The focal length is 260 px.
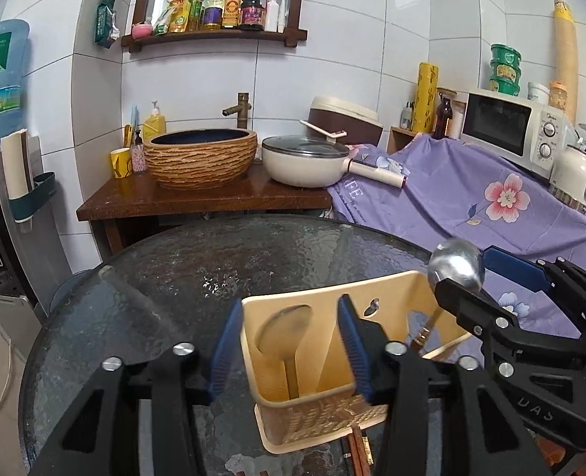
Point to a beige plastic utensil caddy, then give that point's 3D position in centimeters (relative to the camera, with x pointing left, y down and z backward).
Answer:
(320, 395), at (-1.3, 7.1, -9.9)

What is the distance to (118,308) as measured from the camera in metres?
0.304

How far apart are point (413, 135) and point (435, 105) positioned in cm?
19.9

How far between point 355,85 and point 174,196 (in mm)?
934

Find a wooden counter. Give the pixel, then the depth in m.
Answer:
(208, 201), 0.656 m

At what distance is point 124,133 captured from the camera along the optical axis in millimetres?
824

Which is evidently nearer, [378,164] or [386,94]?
[378,164]

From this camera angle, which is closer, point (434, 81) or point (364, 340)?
point (364, 340)

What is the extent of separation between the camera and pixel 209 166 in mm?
654

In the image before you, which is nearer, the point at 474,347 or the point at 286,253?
the point at 474,347

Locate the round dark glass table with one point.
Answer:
[208, 270]

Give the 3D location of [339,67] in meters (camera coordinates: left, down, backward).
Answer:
(-0.215, -0.771, -0.950)

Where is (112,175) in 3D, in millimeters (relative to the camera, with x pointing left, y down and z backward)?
(718, -248, -803)

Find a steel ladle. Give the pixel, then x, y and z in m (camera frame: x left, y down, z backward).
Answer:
(455,263), at (-0.104, 0.016, -0.138)

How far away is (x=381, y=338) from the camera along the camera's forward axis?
0.271 ft

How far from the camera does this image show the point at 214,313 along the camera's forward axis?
33.0cm

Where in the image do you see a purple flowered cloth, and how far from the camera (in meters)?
[457,204], 0.706 meters

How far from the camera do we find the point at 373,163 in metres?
0.749

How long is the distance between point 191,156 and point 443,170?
854 millimetres

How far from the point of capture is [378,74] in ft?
3.265

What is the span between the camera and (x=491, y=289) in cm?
52.3

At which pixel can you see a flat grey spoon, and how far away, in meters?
(286, 329), 0.166 meters

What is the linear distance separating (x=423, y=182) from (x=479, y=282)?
2.464ft
